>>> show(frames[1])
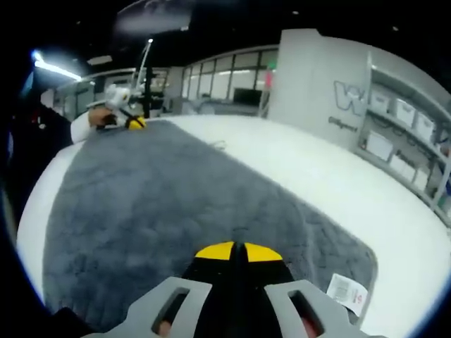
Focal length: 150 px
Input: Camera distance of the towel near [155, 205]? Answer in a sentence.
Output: Seen from the camera, the towel near [155, 205] lies at a depth of 13.1 centimetres.
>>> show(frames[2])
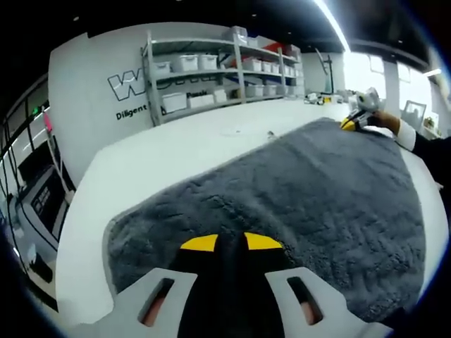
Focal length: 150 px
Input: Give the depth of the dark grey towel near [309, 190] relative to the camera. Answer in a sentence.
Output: The z-distance from the camera to the dark grey towel near [309, 190] is 16.0 centimetres.
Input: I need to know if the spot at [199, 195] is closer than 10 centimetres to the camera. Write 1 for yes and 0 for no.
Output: 0
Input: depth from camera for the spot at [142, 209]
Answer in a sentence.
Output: Looking through the camera, the spot at [142, 209] is about 16.4 centimetres away.
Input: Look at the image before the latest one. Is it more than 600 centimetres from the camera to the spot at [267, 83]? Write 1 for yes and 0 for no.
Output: 0
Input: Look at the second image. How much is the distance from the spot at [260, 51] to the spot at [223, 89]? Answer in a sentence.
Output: As the crow flies, the spot at [260, 51] to the spot at [223, 89] is 121.1 centimetres.
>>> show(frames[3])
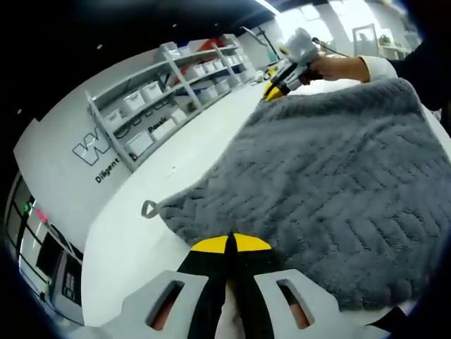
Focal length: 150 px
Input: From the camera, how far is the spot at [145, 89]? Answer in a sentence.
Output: From where the picture was taken, the spot at [145, 89] is about 168.5 centimetres away.
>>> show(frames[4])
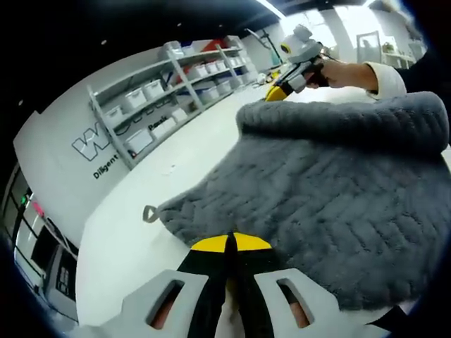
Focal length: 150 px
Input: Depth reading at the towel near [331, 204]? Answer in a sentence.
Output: The image puts the towel near [331, 204] at a depth of 9.9 centimetres.
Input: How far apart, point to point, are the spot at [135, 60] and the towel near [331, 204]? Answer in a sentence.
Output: The distance from the spot at [135, 60] to the towel near [331, 204] is 354.0 centimetres.
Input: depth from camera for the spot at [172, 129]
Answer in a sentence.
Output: The spot at [172, 129] appears at a camera distance of 227.6 centimetres.
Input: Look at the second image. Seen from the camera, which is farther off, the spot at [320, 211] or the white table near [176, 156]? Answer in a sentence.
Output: Out of the spot at [320, 211] and the white table near [176, 156], the one further from the camera is the white table near [176, 156].
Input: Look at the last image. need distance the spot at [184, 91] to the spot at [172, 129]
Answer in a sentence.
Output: The estimated distance from the spot at [172, 129] to the spot at [184, 91] is 124.9 centimetres.
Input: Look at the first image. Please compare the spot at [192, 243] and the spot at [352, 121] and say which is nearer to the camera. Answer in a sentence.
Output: Depth-wise, of the spot at [192, 243] and the spot at [352, 121], the nearer is the spot at [192, 243].
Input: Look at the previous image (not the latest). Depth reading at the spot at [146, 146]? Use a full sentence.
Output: The distance from the camera to the spot at [146, 146] comes out to 200.7 centimetres.
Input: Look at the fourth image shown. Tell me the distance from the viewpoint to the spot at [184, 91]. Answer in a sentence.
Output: From the lens, the spot at [184, 91] is about 291.2 centimetres away.
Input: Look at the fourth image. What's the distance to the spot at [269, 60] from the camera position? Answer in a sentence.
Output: Measured from the camera, the spot at [269, 60] is 428.8 centimetres away.
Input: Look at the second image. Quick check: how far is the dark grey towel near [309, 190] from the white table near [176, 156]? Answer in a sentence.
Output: Going straight from the dark grey towel near [309, 190] to the white table near [176, 156] covers 27.2 centimetres.
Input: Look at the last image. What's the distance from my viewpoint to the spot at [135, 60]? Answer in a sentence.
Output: Seen from the camera, the spot at [135, 60] lies at a depth of 200.4 centimetres.
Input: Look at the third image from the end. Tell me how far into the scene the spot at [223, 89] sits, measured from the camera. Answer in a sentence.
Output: The distance from the camera to the spot at [223, 89] is 276.5 centimetres.
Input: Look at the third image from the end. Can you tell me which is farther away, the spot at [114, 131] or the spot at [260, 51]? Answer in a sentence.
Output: Of the spot at [114, 131] and the spot at [260, 51], the one farther from the camera is the spot at [260, 51].
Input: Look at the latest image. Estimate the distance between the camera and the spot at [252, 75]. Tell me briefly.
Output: The depth of the spot at [252, 75] is 424.5 centimetres.
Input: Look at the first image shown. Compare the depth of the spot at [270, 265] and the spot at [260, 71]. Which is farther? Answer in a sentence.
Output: For the spot at [270, 265] versus the spot at [260, 71], the deeper object is the spot at [260, 71].
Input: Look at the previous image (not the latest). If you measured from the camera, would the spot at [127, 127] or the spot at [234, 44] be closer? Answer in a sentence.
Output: In the comparison between the spot at [127, 127] and the spot at [234, 44], the closer to the camera is the spot at [127, 127].
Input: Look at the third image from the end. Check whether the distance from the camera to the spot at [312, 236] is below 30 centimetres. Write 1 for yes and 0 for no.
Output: 1
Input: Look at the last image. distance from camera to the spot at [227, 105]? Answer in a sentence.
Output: The spot at [227, 105] appears at a camera distance of 82.2 centimetres.
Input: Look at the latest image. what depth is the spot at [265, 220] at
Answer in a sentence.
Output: The camera sees the spot at [265, 220] at a depth of 11.8 centimetres.
